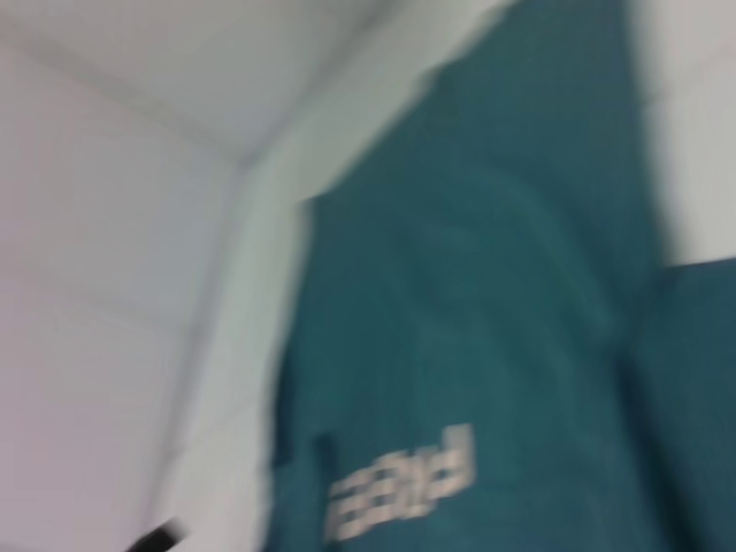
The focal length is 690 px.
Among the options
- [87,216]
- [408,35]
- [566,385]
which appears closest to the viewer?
[566,385]

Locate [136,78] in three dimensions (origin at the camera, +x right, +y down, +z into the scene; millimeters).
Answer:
(-433, -363, 1277)

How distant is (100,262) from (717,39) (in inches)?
38.47

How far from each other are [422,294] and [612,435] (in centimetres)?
26.6

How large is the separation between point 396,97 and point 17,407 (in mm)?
683

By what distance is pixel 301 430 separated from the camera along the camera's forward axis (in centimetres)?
72.5

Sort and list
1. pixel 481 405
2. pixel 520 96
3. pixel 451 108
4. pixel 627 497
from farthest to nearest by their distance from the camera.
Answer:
1. pixel 451 108
2. pixel 520 96
3. pixel 481 405
4. pixel 627 497

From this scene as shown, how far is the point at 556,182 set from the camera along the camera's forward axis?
0.53 meters

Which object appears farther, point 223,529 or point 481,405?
point 223,529

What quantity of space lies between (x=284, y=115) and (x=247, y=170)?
0.16 metres

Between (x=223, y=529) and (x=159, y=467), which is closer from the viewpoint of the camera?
(x=223, y=529)

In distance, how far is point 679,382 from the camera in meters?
0.36

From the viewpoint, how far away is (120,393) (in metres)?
1.09

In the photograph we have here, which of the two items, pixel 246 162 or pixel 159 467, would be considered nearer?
pixel 159 467

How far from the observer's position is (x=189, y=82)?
1.27 m

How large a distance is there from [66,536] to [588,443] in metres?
0.83

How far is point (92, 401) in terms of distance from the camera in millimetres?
1058

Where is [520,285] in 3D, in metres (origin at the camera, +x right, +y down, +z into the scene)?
(0.107, 0.005, 0.511)

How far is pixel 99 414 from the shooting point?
3.467ft

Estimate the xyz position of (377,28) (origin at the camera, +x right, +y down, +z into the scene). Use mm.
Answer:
(4, -388, 1085)

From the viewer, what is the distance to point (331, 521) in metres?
0.60

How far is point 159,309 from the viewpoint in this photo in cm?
118.0

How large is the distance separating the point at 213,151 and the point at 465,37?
717 mm
